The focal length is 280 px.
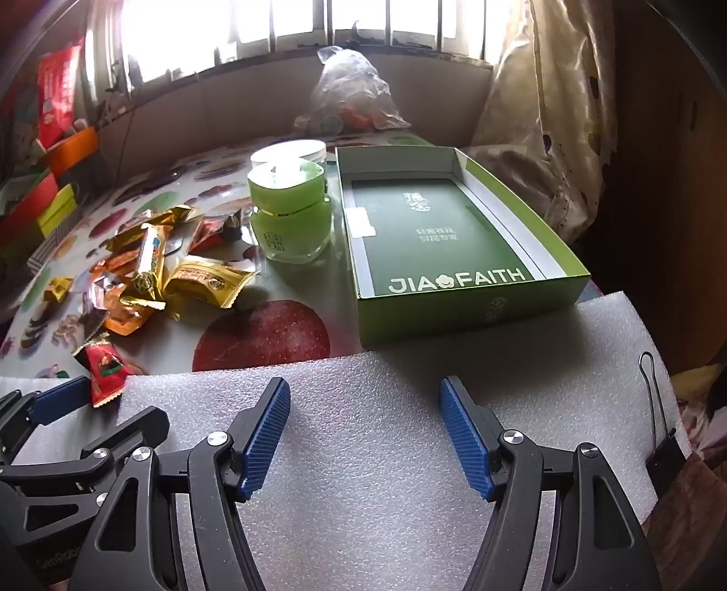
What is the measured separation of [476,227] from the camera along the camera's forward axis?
0.222 m

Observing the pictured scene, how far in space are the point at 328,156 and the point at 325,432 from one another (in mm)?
390

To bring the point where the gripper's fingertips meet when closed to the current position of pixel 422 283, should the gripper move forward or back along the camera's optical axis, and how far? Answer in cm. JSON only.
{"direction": "forward", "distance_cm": 4.7}

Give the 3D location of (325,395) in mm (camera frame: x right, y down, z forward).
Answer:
(-17, 39, 122)

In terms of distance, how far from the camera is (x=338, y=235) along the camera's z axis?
0.721 feet

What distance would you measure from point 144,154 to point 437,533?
2.850 feet

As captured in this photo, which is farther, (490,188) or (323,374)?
(490,188)

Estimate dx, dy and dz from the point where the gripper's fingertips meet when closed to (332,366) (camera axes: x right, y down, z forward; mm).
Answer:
(-16, -9, 4)

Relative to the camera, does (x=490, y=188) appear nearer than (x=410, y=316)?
No

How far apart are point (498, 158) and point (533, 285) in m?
0.563

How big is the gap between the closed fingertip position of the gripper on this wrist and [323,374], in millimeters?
20

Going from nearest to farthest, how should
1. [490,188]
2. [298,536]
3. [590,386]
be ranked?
[298,536] → [590,386] → [490,188]

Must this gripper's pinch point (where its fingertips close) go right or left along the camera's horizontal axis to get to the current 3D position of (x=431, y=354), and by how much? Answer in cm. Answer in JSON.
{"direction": "right", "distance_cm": 3.4}

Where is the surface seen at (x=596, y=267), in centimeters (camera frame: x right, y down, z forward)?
(66.5, -11.9, 58.2)

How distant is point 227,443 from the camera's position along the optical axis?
68 millimetres

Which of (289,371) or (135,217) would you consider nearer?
(289,371)

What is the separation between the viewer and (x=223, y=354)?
0.145m

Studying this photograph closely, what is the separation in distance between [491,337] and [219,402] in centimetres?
14.5

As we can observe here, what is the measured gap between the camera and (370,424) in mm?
113

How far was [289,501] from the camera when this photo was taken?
9.0 centimetres

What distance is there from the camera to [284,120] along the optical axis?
54.5 centimetres

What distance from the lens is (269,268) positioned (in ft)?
0.639

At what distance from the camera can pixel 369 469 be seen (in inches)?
3.92

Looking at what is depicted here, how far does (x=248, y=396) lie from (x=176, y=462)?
0.061 m

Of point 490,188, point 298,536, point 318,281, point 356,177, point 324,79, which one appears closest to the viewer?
point 298,536

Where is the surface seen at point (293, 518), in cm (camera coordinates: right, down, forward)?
(-2.7, 8.2, 8.5)

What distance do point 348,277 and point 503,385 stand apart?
0.117m
